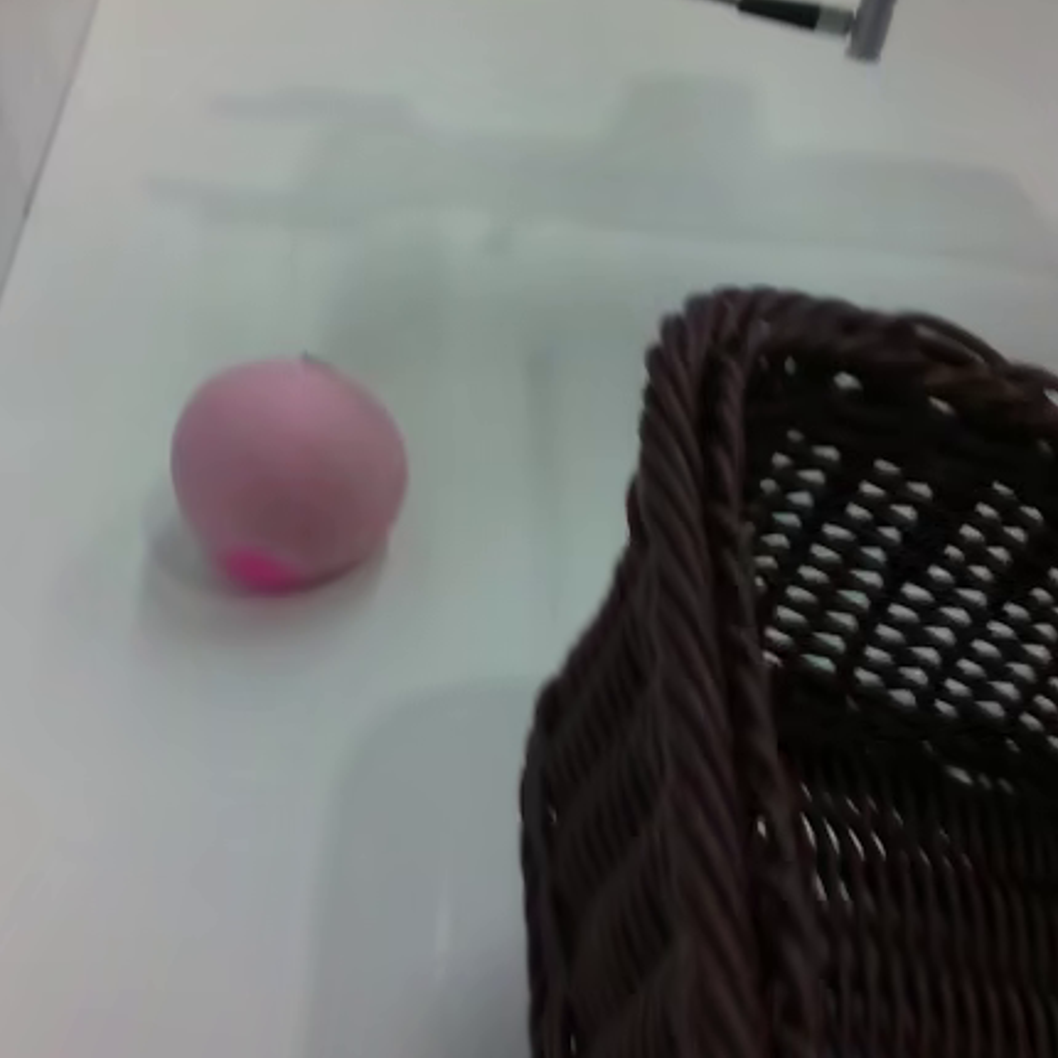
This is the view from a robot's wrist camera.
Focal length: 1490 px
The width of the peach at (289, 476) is 7.4 cm.
